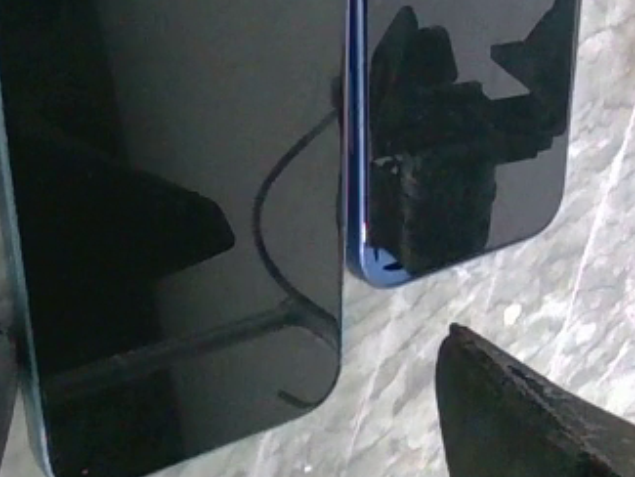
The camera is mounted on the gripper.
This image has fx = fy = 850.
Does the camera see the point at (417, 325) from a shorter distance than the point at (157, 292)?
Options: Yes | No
No
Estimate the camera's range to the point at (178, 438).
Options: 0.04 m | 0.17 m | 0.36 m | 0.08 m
0.17 m
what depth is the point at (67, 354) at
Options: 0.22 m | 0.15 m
0.15 m
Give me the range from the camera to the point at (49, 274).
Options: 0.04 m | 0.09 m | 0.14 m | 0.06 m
0.14 m
